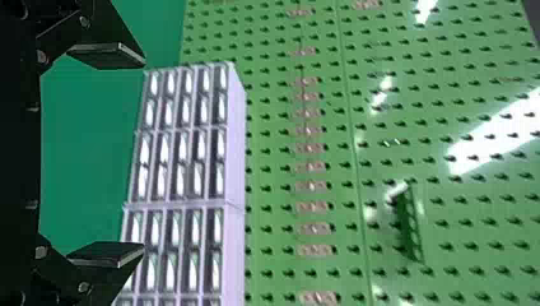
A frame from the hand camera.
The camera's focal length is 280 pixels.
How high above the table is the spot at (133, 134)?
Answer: Its height is 160 millimeters.
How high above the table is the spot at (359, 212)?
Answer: Its height is 0 millimeters.
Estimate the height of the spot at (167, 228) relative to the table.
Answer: It's 155 millimeters up.
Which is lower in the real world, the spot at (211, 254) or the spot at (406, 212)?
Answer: It's the spot at (406, 212).
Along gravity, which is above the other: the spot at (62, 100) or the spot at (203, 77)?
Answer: The spot at (62, 100) is higher.
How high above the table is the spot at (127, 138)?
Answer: It's 176 millimeters up.
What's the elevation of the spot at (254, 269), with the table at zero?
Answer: Its height is 0 millimeters.
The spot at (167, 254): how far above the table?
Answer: It's 156 millimeters up.
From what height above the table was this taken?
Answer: The camera is at 676 millimeters.
